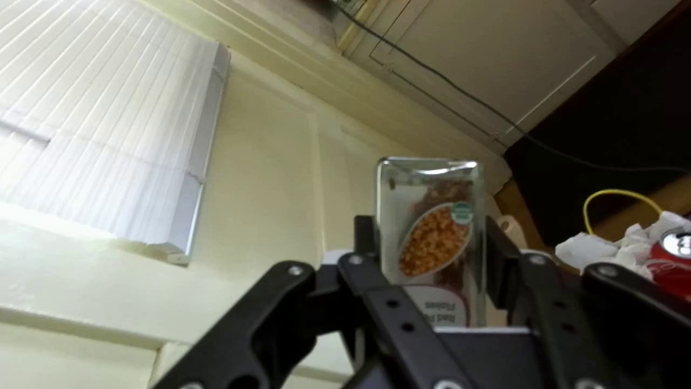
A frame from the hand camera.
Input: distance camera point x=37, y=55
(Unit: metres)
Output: Somewhere near 0.652 metres.
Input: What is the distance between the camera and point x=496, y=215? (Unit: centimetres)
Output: 174.4 centimetres or so.
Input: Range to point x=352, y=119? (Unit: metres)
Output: I'd say 1.423 metres.
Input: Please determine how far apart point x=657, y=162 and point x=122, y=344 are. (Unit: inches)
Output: roughly 60.0 inches
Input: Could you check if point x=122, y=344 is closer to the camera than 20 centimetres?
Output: No
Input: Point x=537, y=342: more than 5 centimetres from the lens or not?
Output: Yes
